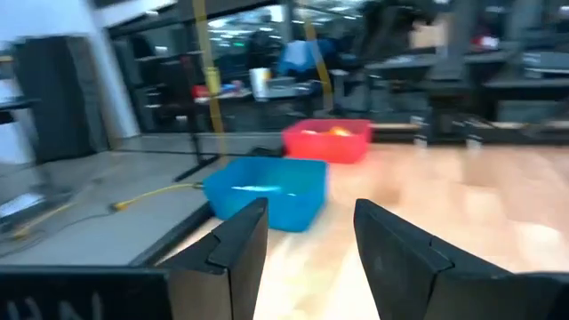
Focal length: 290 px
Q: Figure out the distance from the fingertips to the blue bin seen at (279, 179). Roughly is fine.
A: roughly 43cm
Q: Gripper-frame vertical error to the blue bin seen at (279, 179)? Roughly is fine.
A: down 16cm
